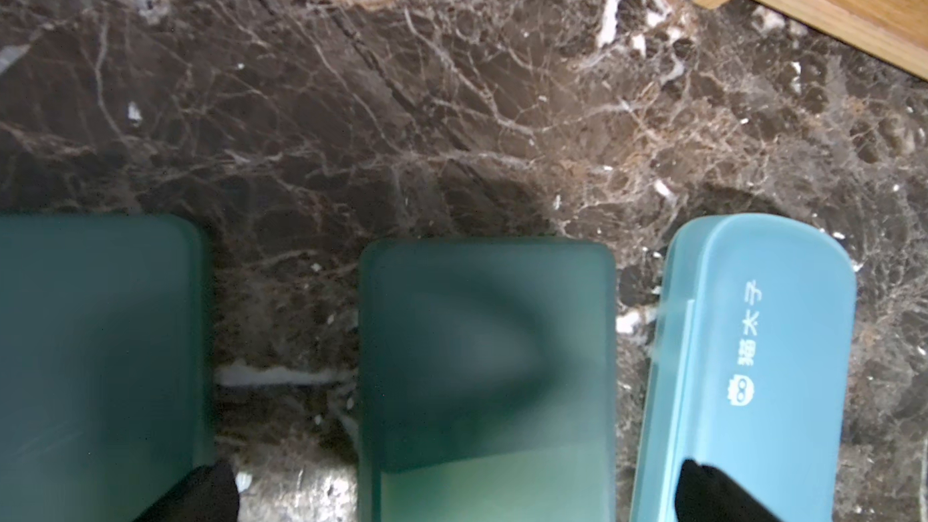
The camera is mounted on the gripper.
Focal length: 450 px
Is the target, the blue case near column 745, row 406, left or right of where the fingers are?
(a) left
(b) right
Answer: (b) right
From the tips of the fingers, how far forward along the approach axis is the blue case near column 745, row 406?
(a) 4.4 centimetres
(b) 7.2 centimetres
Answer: (a) 4.4 centimetres
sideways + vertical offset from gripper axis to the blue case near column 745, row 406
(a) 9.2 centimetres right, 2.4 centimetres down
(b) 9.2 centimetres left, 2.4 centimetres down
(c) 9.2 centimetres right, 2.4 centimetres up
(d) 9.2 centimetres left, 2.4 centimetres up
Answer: (a) 9.2 centimetres right, 2.4 centimetres down
